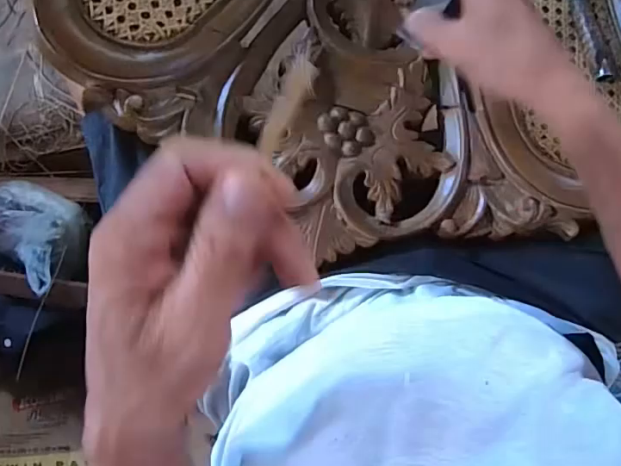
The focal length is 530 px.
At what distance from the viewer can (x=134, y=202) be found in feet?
0.602

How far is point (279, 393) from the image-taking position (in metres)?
0.359

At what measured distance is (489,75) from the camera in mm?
315

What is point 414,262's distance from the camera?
42.6cm

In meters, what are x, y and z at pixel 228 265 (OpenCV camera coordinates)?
(-0.029, 0.012, 0.189)

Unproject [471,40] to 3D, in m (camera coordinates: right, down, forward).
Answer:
(0.106, -0.126, 0.322)

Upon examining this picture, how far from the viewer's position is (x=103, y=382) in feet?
0.653

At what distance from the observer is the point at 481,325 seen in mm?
341

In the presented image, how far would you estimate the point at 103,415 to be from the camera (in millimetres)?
210

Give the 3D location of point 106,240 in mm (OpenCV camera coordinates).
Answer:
(-75, 3, 185)

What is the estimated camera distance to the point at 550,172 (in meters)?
0.427

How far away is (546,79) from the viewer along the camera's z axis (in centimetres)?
29.5
